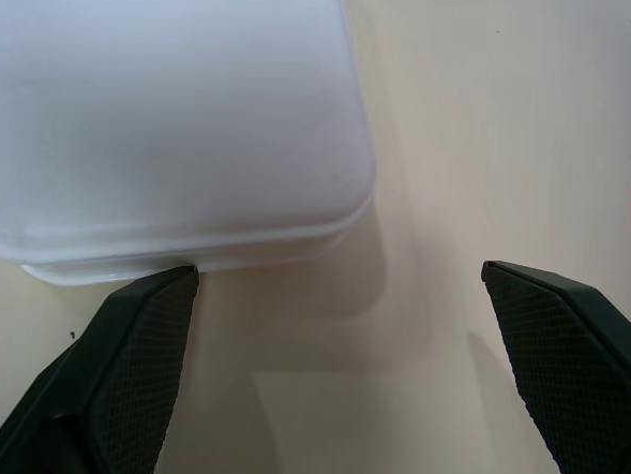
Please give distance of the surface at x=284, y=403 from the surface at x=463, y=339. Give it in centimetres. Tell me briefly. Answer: Taking depth into account, the surface at x=284, y=403 and the surface at x=463, y=339 are 5.8 cm apart.
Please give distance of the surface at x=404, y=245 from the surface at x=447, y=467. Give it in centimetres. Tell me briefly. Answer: Taking depth into account, the surface at x=404, y=245 and the surface at x=447, y=467 are 6.2 cm apart.
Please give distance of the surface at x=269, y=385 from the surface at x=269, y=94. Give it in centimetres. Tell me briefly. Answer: Taking depth into account, the surface at x=269, y=385 and the surface at x=269, y=94 are 6.8 cm apart.
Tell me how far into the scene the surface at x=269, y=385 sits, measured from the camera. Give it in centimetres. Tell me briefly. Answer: Looking through the camera, the surface at x=269, y=385 is about 9.9 cm away.
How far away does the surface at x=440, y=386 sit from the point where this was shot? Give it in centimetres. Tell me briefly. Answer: The range from the camera to the surface at x=440, y=386 is 11.5 cm.
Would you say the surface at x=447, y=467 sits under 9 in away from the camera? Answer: Yes
